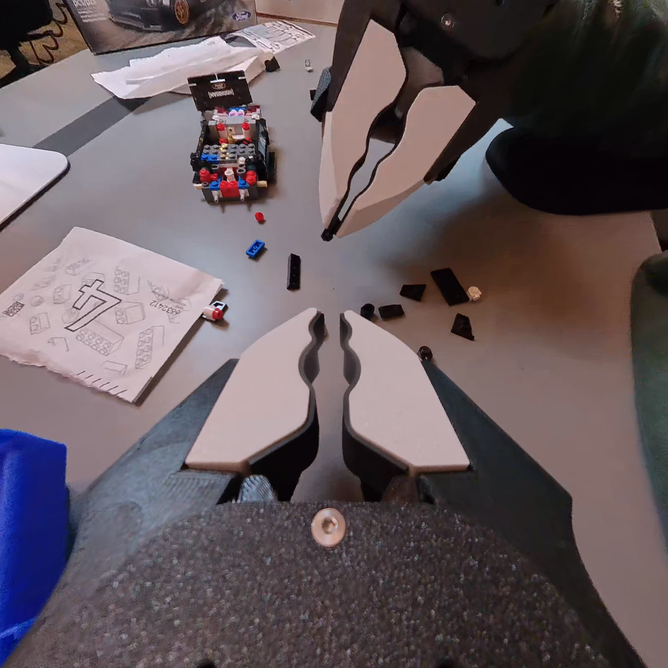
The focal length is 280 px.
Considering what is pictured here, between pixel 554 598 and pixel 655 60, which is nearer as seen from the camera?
pixel 554 598

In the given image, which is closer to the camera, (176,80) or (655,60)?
(655,60)

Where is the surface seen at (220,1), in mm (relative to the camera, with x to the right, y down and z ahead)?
(-178, -521, 439)

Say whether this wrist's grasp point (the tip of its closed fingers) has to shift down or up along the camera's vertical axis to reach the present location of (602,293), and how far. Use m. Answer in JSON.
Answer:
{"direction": "up", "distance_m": 0.021}

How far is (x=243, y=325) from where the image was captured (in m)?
0.195

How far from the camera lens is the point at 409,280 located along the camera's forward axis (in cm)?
21.7

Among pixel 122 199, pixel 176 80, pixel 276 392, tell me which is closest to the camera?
pixel 276 392

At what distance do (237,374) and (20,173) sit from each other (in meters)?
0.364

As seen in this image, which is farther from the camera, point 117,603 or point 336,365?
point 336,365

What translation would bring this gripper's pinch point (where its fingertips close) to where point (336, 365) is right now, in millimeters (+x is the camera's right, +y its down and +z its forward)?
(3, 30, 38)

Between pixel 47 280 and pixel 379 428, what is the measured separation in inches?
10.34

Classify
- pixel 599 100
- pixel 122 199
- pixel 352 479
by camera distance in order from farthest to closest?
pixel 122 199, pixel 599 100, pixel 352 479

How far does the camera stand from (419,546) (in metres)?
0.047

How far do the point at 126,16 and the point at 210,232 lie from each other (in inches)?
17.67

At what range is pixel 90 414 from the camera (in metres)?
0.163

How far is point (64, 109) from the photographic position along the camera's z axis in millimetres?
336

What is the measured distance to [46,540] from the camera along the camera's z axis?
0.108 meters

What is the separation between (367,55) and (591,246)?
0.234 metres

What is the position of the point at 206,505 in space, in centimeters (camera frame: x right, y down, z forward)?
(-2.5, 3.4, 5.5)

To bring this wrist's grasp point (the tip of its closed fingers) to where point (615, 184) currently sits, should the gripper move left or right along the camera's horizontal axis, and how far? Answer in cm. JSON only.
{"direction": "right", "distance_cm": 25.5}

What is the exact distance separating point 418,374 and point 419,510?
0.044 m

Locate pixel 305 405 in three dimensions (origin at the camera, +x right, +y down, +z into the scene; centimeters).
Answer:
(-0.8, 2.0, 7.7)

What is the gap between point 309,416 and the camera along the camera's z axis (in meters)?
0.074

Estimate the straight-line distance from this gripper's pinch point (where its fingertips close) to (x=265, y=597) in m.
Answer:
0.113

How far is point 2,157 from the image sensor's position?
280 millimetres

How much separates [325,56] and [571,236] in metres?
0.446

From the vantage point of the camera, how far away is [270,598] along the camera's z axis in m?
0.041
